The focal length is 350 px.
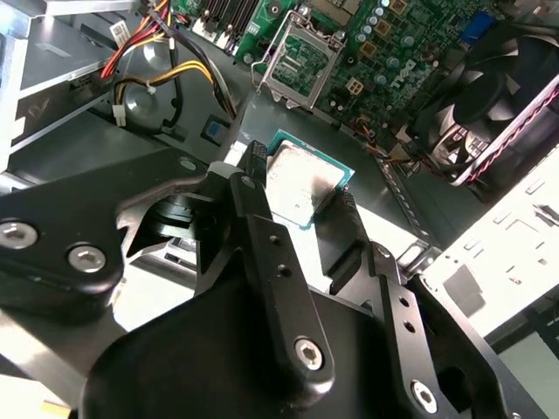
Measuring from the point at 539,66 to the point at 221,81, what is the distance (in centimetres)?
22.2

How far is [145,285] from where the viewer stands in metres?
0.222

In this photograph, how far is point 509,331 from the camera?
1715mm

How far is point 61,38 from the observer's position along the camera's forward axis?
10.12 inches

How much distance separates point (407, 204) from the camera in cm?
25.8

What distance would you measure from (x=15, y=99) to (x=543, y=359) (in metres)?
2.155

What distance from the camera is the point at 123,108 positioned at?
12.37 inches

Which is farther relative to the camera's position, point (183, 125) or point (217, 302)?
point (183, 125)

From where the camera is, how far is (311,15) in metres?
0.274

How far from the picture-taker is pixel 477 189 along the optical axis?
0.656 ft

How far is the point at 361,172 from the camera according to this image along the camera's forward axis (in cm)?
26.5

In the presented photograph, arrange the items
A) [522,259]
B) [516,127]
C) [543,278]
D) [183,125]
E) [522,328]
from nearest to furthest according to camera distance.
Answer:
[516,127], [183,125], [522,259], [543,278], [522,328]

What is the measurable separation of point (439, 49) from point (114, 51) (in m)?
0.274

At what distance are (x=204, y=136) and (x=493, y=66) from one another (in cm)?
24.4

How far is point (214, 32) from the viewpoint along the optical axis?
279 millimetres

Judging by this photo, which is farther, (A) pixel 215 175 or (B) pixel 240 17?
(B) pixel 240 17

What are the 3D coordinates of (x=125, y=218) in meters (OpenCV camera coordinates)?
(-0.037, 0.003, 0.083)

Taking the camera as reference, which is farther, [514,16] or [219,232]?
[514,16]

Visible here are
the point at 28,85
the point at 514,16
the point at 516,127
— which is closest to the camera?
the point at 516,127

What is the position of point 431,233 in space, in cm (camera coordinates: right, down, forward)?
(10.3, 1.7, 23.2)

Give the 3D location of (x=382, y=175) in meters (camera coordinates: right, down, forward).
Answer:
(0.087, -0.028, 0.291)

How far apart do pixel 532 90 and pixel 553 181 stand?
0.160ft

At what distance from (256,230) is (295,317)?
2.8 cm
